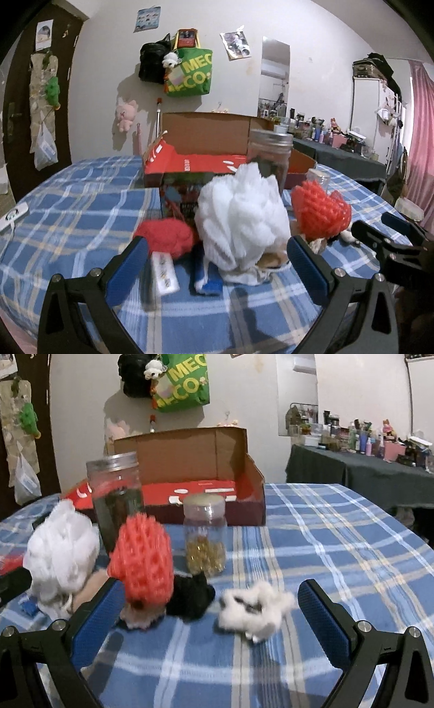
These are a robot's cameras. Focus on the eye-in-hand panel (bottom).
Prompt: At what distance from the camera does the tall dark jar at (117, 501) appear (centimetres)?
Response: Roughly 18.6cm.

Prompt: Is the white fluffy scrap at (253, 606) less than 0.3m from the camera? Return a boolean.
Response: True

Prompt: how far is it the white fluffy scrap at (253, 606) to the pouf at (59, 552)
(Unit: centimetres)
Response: It comes to 17.4cm.

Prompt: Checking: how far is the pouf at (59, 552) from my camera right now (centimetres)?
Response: 14.3cm, roughly.

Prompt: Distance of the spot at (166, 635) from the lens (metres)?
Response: It's 0.149m away.

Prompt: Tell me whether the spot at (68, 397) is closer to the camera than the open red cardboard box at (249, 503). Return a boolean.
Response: False

